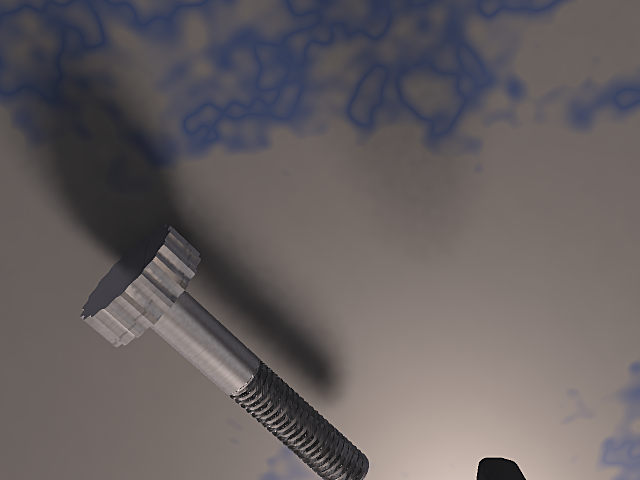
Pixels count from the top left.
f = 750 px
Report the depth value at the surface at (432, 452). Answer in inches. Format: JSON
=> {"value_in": 5.6}
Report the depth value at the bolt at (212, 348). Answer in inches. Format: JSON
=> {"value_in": 4.5}
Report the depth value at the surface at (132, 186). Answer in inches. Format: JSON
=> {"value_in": 4.6}
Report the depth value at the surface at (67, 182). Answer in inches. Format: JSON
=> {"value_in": 4.6}
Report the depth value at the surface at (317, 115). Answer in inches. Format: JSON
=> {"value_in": 4.4}
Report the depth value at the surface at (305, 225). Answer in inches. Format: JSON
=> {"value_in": 4.8}
